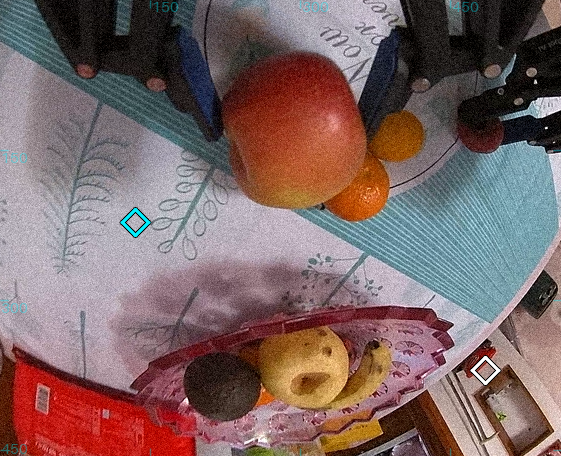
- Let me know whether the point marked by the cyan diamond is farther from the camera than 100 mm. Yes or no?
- Yes.
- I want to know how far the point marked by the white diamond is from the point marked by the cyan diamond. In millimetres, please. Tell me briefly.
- 1754 mm or so.
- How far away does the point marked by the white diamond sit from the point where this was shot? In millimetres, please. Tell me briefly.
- 1002 mm or so.
